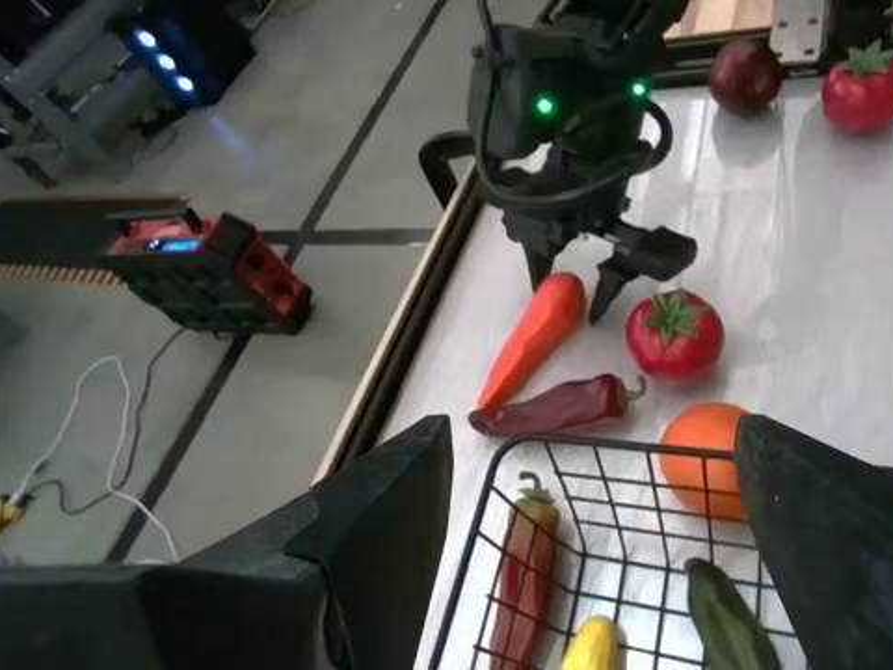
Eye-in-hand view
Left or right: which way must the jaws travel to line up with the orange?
right
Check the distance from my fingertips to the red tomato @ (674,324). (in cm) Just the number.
33
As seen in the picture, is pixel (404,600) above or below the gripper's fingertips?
Below
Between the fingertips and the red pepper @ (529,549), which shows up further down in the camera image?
The red pepper @ (529,549)
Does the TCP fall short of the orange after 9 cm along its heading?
Yep
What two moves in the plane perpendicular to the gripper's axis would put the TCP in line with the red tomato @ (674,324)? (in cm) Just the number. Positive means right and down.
(8, 8)
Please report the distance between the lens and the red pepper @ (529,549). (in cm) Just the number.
39
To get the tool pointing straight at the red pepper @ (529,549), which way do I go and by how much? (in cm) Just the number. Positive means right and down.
(-2, 20)
